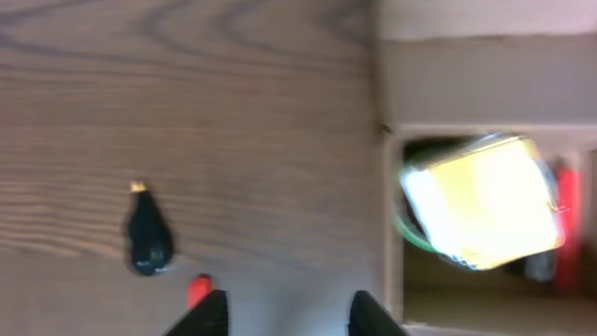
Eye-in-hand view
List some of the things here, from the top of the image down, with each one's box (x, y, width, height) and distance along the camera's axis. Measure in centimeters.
- red cylindrical object: [553, 165, 29, 128]; 31.9 cm
- small black bottle: [127, 182, 47, 95]; 36.1 cm

